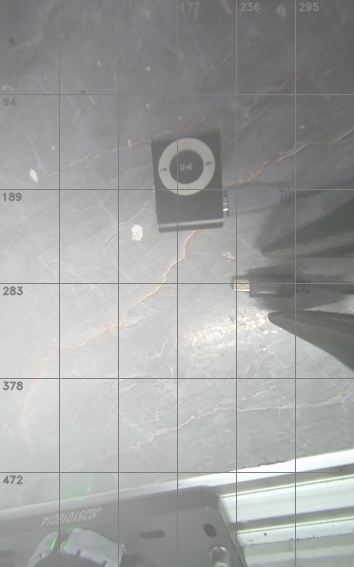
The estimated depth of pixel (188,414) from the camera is 12 cm.
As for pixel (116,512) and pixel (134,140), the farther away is pixel (116,512).
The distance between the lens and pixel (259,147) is 9 cm.
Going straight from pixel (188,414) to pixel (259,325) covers 7 cm.
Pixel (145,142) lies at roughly 10 cm from the camera.
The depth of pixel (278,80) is 9 cm.
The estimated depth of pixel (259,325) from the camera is 11 cm.
